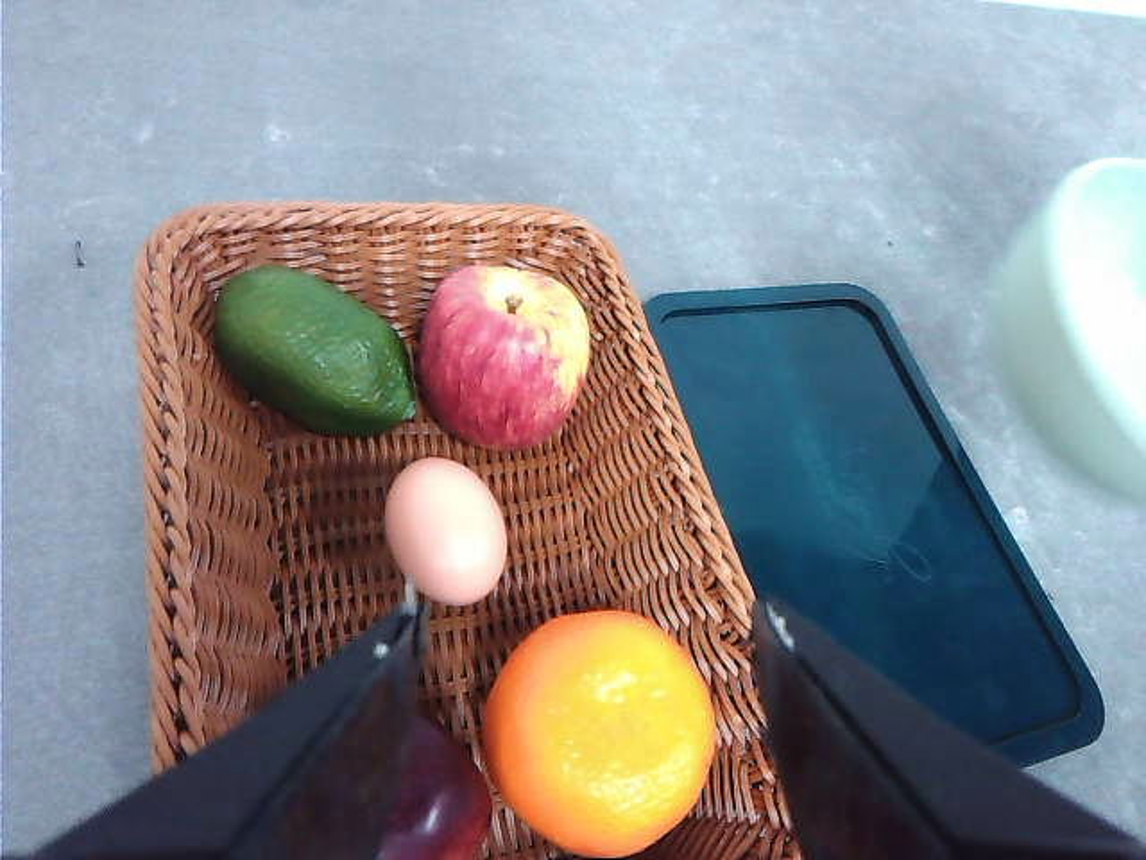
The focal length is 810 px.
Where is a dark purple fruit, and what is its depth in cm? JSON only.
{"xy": [439, 816], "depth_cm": 23.3}
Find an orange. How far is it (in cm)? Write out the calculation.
Pixel: (598, 739)
Endpoints: (517, 648), (683, 814)
Size in the image = √((683 − 517)² + (814 − 648)²) = 235 px
Physical size ≈ 7.4 cm
Distance from the camera = focal length × physical size ÷ size in the image = 810 × 7.4 ÷ 235 = 25.5 cm
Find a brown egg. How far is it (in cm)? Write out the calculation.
Pixel: (443, 515)
Endpoints: (445, 459), (445, 602)
Size in the image = 602 − 459 = 143 px
Physical size ≈ 5.5 cm
Distance from the camera = focal length × physical size ÷ size in the image = 810 × 5.5 ÷ 143 = 31.2 cm
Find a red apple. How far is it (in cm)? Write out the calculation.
Pixel: (504, 359)
Endpoints: (485, 445), (520, 271)
Size in the image = √((520 − 485)² + (445 − 271)²) = 177 px
Physical size ≈ 7.4 cm
Distance from the camera = focal length × physical size ÷ size in the image = 810 × 7.4 ÷ 177 = 33.9 cm
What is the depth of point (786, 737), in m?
0.11
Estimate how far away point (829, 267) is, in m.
0.51
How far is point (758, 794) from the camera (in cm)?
27.8
